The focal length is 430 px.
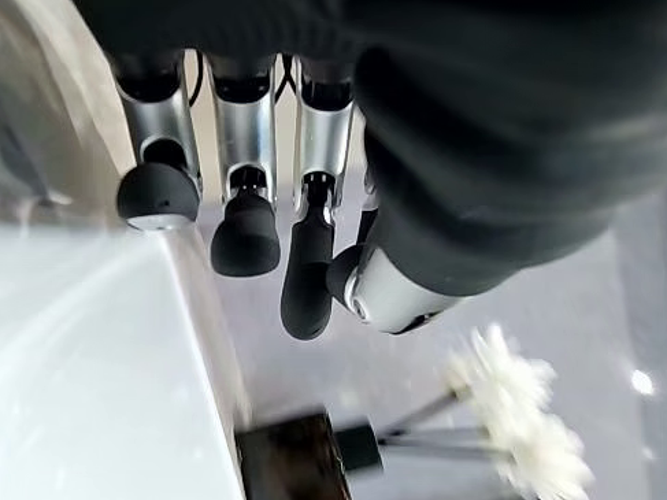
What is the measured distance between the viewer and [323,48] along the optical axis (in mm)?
71

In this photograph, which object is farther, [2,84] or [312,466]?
[312,466]

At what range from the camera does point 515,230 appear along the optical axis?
66 mm

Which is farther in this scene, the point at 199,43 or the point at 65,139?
the point at 65,139

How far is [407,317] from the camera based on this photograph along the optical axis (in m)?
0.106

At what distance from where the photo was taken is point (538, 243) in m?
0.068

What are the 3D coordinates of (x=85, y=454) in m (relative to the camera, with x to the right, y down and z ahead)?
(-0.069, 0.057, 0.111)

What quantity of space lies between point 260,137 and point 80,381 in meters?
0.089

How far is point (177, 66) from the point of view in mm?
103

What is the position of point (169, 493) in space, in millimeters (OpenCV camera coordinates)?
(-54, 80, 132)

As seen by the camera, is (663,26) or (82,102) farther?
(82,102)

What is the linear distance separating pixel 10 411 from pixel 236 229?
0.243 ft

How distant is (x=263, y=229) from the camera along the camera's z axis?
5.37 inches

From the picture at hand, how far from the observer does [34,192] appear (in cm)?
11.3

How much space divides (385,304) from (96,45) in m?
0.134

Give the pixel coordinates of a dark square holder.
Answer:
[295,465]

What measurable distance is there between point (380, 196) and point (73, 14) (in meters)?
0.130

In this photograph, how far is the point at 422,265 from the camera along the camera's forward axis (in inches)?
3.14
